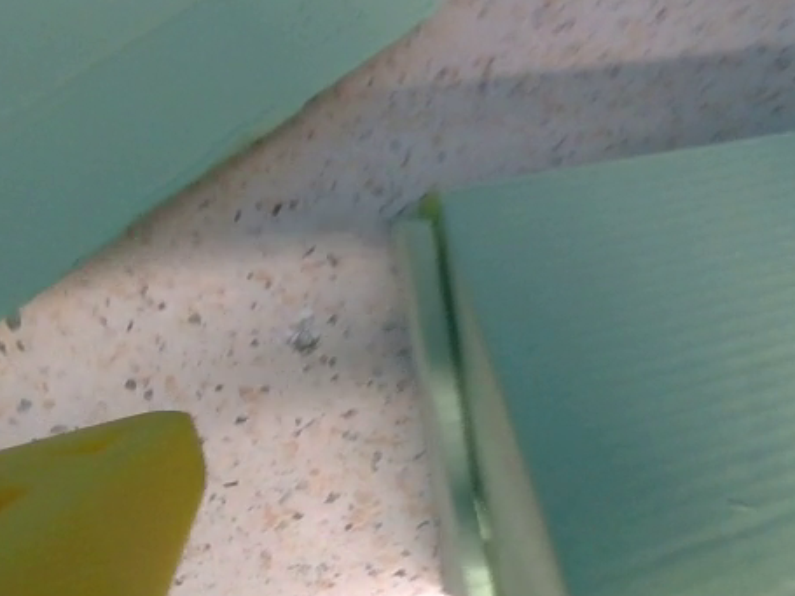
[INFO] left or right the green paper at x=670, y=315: right
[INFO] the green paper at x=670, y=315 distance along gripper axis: 4 centimeters
